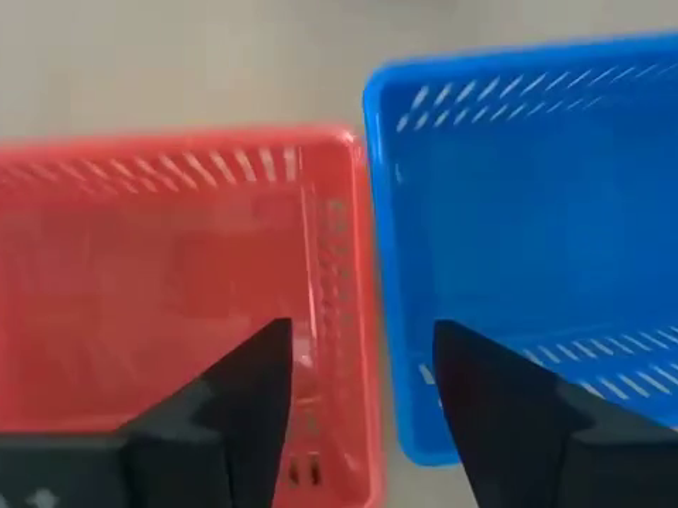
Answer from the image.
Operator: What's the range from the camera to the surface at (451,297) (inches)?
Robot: 7.4 in
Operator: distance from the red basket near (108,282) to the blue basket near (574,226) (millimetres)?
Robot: 188 mm
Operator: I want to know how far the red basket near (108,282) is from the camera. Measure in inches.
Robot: 6.8 in
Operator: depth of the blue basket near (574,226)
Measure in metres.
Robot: 0.191 m
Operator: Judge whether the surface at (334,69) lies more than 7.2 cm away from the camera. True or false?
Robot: true
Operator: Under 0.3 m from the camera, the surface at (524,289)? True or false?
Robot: true
